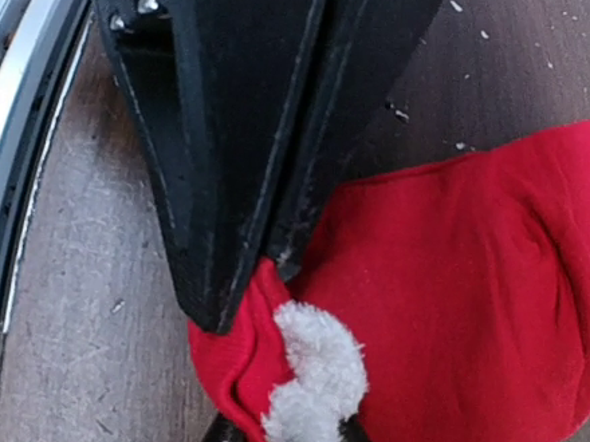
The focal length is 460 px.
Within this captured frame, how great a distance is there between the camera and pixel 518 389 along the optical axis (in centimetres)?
10.3

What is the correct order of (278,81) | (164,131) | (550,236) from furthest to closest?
(550,236), (164,131), (278,81)

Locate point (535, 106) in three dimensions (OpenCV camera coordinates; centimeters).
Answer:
(8.8, -4.0, 14.6)

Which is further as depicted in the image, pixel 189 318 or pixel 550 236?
pixel 550 236

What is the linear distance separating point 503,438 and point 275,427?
6.4 centimetres

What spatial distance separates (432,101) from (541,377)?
0.089m

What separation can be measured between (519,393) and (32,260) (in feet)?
0.419

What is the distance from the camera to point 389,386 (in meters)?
0.102

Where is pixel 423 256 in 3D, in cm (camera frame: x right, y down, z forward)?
(3.3, 0.9, 11.4)

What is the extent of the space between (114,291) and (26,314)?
0.078ft

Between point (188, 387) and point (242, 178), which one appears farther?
point (188, 387)

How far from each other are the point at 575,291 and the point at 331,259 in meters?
0.074

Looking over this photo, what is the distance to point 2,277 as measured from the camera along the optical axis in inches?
3.98

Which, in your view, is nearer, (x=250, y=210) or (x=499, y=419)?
(x=250, y=210)

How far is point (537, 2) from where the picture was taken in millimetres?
167

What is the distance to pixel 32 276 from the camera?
100mm

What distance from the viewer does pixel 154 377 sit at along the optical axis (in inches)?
3.92

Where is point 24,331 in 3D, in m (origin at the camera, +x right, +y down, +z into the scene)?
(-0.065, 0.028, 0.096)

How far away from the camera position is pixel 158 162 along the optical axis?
89mm

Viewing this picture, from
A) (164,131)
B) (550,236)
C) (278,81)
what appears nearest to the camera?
(278,81)

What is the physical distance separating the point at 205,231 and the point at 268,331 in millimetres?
25

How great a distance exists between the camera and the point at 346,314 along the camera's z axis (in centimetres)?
10.6

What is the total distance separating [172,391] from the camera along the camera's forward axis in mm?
99
